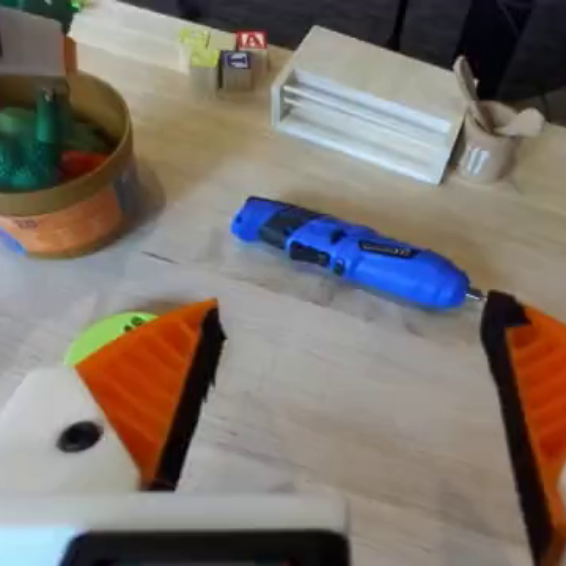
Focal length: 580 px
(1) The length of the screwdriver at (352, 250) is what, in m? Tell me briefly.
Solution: My estimate is 0.21m.
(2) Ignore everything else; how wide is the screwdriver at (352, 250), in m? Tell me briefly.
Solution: About 0.05m, judging by the image.
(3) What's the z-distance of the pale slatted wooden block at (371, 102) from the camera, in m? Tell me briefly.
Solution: That's 0.56m.
